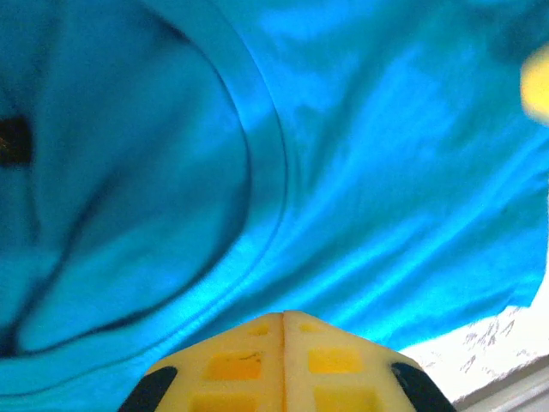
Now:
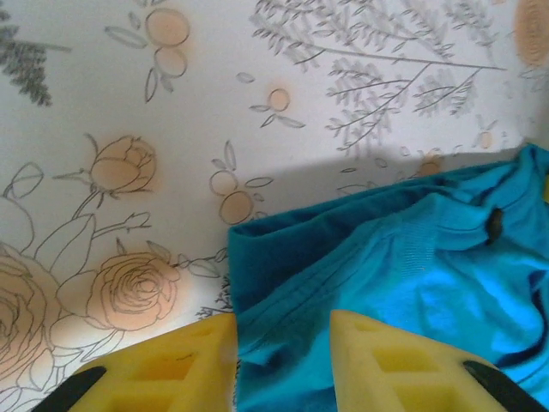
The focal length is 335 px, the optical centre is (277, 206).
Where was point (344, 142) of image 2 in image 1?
out of view
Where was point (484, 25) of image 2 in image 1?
out of view
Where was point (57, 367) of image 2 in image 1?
out of view
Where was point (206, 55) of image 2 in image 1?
out of view
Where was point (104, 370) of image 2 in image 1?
on the gripper
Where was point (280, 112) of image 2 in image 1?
out of view
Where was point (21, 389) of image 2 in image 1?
out of view
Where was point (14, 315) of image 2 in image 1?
out of view
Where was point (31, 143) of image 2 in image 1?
out of view
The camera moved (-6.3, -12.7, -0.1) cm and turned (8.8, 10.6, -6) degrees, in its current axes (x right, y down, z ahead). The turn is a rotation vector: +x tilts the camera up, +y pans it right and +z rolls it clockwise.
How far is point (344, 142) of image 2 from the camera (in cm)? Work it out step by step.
In image 1: out of view, so can't triangulate
Estimated depth ~ 13.9 cm
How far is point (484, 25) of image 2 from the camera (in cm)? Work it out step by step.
In image 1: out of view, so can't triangulate
Estimated depth ~ 17.3 cm
